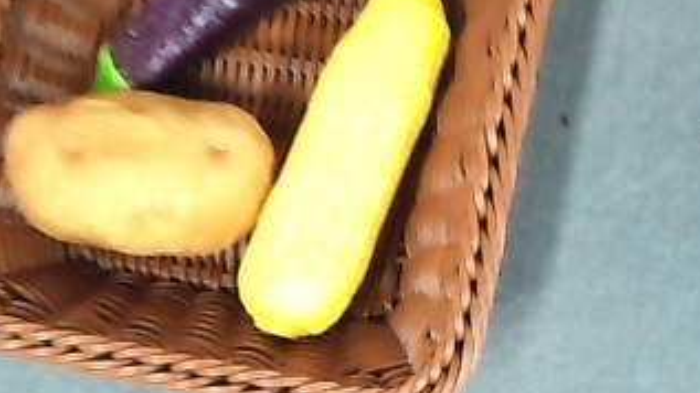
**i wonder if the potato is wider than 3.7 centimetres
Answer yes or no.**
Yes.

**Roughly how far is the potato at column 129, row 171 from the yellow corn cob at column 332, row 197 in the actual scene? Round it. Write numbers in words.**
Seven centimetres.

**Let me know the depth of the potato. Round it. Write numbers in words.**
Thirty-two centimetres.

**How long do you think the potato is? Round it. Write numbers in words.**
Nine centimetres.

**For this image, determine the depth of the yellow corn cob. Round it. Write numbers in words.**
Thirty-three centimetres.

